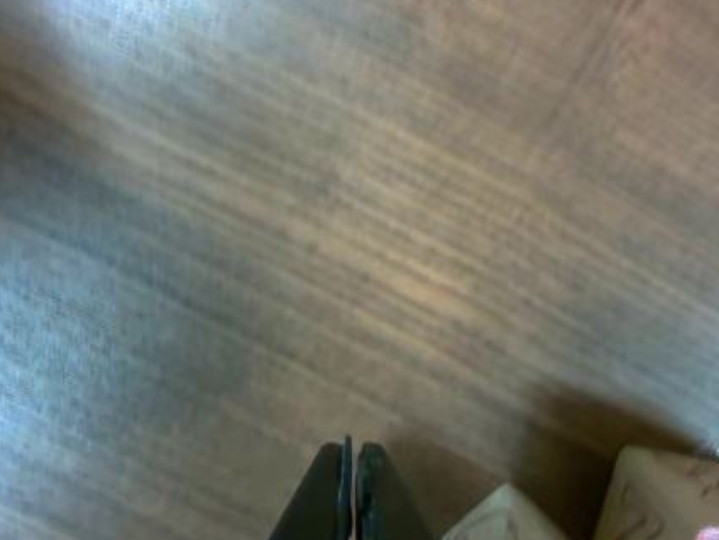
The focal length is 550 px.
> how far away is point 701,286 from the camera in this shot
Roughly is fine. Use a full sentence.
The depth of point 701,286 is 5 inches.
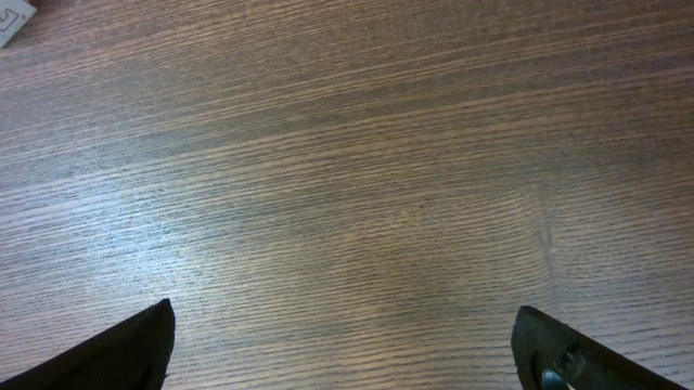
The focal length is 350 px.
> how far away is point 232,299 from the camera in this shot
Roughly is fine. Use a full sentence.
The depth of point 232,299 is 7 inches.
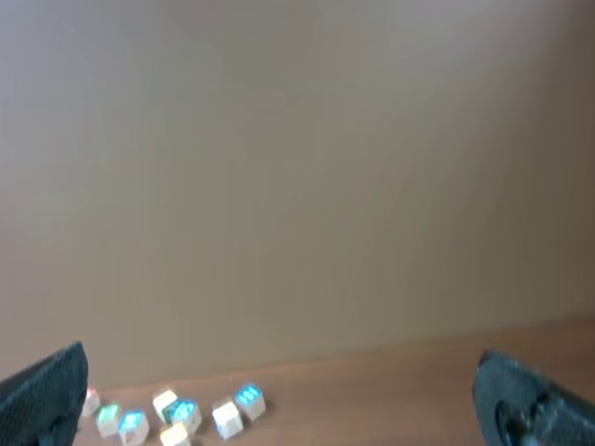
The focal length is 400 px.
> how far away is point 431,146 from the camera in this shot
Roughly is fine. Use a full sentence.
The depth of point 431,146 is 22 inches.
